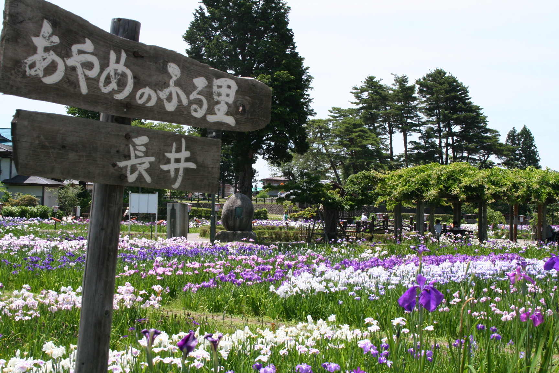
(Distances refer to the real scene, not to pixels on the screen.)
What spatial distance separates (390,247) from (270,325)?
21.7 feet

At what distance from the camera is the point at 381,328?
139 inches

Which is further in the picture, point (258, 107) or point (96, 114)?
point (96, 114)

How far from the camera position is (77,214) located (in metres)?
20.5

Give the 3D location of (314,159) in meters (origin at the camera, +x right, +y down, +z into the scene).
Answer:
(3.76, -2.83, 43.47)

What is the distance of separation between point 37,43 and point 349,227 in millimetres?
21172

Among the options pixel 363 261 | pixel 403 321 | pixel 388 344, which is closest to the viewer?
pixel 388 344

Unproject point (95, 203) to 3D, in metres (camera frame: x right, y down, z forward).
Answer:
(-0.96, 0.09, 2.14)

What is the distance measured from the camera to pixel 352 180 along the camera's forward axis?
52.4ft

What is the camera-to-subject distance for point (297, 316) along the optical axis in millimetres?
4254

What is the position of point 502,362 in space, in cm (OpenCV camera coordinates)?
(131, 103, 240)

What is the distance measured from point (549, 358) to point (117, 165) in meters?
2.33

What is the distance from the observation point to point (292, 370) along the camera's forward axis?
2316mm

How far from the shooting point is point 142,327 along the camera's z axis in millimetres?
3279

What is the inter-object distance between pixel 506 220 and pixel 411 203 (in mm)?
23489

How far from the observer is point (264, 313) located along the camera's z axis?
4.65 metres

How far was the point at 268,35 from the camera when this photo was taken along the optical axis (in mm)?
25516

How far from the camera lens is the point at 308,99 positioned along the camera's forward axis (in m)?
25.7

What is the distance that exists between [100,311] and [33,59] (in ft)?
4.03

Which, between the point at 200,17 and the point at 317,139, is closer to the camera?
the point at 200,17

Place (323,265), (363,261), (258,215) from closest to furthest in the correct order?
(323,265) → (363,261) → (258,215)

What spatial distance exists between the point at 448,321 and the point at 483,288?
1.61 m

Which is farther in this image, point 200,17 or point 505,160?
point 505,160
